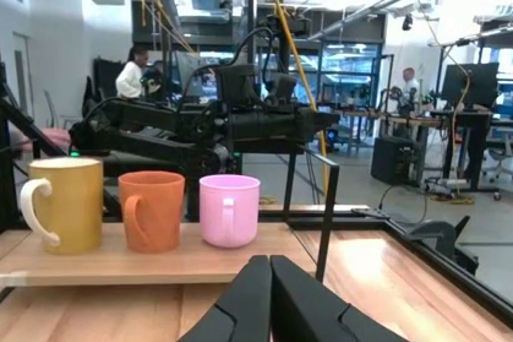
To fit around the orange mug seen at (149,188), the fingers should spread 0.08 m.
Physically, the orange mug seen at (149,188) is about 0.11 m in length.
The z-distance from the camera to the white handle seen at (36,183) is 0.47 m.
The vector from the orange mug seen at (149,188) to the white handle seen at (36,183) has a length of 0.13 m.
